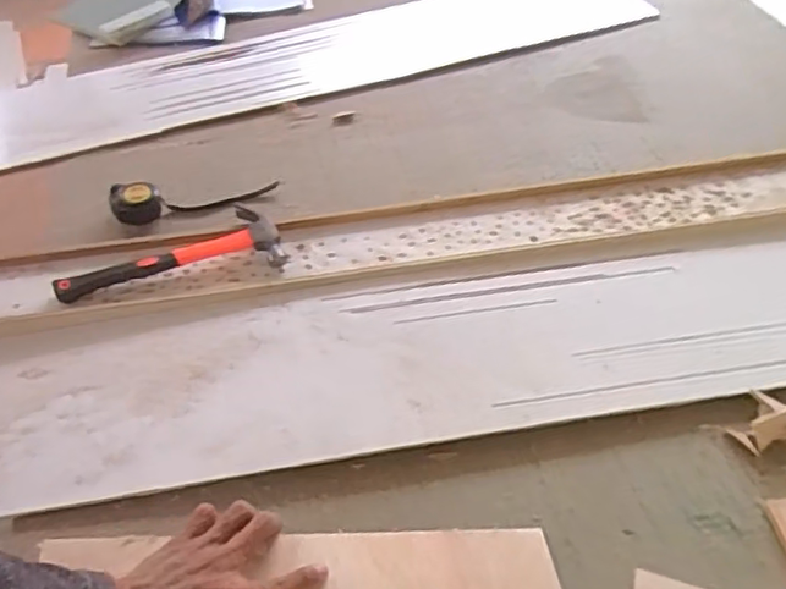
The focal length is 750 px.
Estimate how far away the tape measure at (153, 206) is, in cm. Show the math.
Opposite edges: (109, 190), (276, 190)
Actual size ≈ 22.0 cm
Size in pixels = 276 - 109 = 167 px
Distance from the camera = focal length · actual size / size in pixels = 750 · 22.0 / 167 = 98.8 cm
